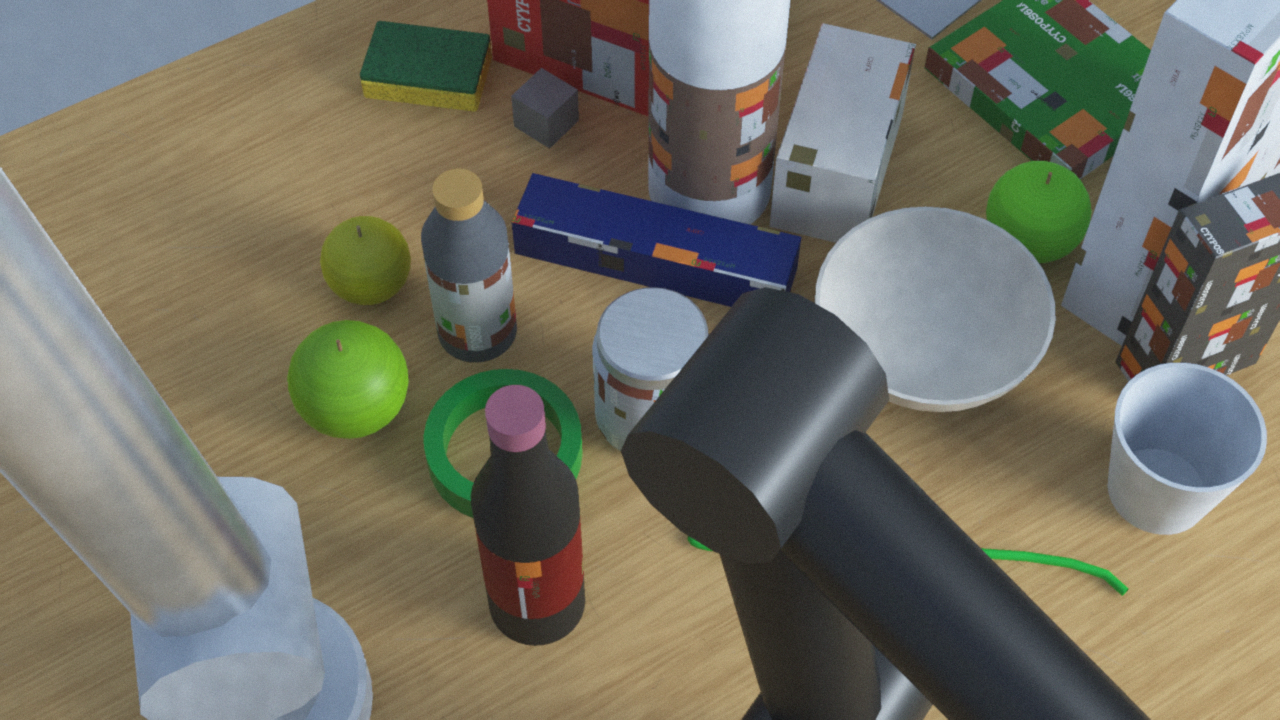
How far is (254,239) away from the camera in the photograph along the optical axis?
1252 millimetres

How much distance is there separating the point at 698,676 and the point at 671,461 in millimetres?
436

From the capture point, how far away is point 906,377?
3.890 ft

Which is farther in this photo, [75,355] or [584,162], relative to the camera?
[584,162]

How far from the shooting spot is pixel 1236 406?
43.12 inches

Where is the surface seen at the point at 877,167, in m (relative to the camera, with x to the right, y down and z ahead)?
(0.158, -0.128, 1.186)

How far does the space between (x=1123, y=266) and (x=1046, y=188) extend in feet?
0.269

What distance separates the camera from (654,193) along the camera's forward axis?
1.254 metres

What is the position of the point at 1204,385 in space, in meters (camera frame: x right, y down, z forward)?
(0.350, 0.016, 1.104)

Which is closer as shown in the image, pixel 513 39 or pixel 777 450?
pixel 777 450

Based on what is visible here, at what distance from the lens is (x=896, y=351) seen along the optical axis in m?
1.197

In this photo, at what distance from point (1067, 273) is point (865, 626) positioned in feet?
2.004

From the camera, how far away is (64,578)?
1.112 m

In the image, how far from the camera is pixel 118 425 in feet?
2.424

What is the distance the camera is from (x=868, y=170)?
46.63 inches

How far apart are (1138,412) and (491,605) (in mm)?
422

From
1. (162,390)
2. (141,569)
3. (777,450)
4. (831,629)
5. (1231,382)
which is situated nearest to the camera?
(777,450)

